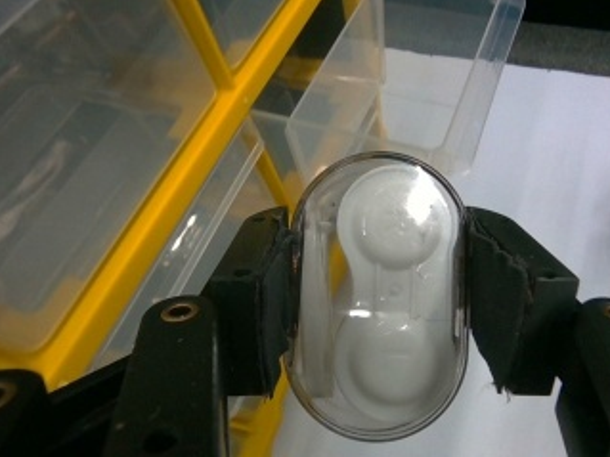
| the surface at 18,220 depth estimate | 12.4cm. |
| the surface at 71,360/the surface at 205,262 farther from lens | The surface at 205,262. |
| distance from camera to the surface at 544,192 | 35.1cm. |
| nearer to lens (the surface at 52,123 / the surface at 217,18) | The surface at 52,123. |
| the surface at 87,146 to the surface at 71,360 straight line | 6.7cm. |
